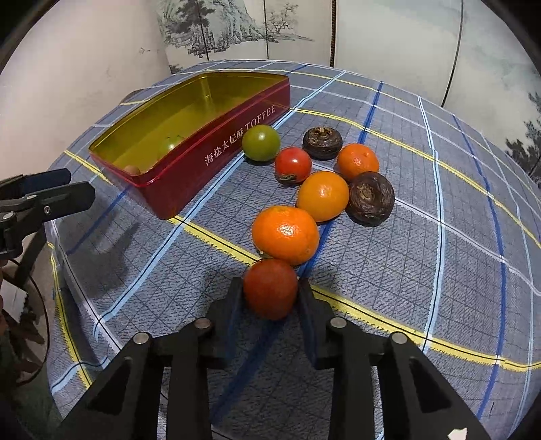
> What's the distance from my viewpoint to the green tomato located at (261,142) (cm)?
Approximately 17.0 cm.
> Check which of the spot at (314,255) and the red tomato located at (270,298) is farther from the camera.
The spot at (314,255), I'd say.
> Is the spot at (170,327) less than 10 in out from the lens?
Yes.
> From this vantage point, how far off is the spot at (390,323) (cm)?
Roughly 10.8 cm.
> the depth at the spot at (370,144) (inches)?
Around 8.2 in.
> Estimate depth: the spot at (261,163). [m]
Looks like 0.193 m.
